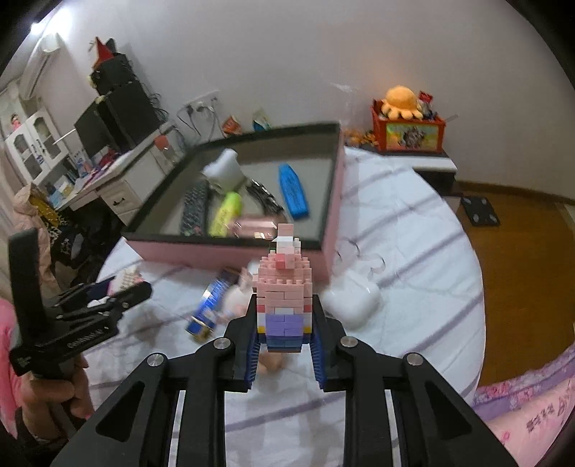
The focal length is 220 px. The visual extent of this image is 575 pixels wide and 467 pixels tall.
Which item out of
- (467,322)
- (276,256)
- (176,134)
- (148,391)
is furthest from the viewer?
(176,134)

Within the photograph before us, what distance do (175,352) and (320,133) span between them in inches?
13.89

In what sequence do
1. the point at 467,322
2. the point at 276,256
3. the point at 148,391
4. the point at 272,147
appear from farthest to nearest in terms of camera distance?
the point at 272,147
the point at 467,322
the point at 276,256
the point at 148,391

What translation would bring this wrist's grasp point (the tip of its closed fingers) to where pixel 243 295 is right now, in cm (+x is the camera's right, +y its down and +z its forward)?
(-3.2, 0.2, 3.8)

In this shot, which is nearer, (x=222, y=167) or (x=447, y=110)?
(x=222, y=167)

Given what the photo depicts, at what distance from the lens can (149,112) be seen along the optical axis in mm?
942

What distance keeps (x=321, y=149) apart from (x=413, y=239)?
20.9 centimetres

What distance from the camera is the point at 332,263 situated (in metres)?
0.209

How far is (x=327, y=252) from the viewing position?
0.182m

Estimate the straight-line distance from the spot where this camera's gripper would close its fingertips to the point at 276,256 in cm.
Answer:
4.3

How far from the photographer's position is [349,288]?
0.173 meters

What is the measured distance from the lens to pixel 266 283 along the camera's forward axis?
0.095m

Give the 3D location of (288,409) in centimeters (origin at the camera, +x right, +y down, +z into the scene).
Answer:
(0.4, 12.5, 13.6)

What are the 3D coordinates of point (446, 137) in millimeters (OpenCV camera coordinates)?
(913, -607, 874)

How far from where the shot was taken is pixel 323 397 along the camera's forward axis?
0.137 m

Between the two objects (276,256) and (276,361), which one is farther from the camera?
(276,361)

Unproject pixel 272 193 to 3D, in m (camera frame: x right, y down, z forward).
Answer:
(-0.015, -0.074, 0.304)

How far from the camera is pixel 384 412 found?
0.137 feet

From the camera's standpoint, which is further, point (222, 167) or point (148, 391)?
point (222, 167)

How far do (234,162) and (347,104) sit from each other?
82.2cm

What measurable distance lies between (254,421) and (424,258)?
211 millimetres

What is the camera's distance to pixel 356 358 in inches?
2.57

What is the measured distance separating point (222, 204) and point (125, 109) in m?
1.103

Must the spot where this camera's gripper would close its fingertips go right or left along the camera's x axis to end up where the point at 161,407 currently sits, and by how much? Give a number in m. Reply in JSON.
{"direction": "left", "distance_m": 0.038}

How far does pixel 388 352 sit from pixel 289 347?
10.3 centimetres

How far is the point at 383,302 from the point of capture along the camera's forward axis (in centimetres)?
17.3

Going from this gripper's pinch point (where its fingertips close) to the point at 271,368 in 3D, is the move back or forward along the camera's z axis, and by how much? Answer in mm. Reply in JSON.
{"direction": "forward", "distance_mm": 27}
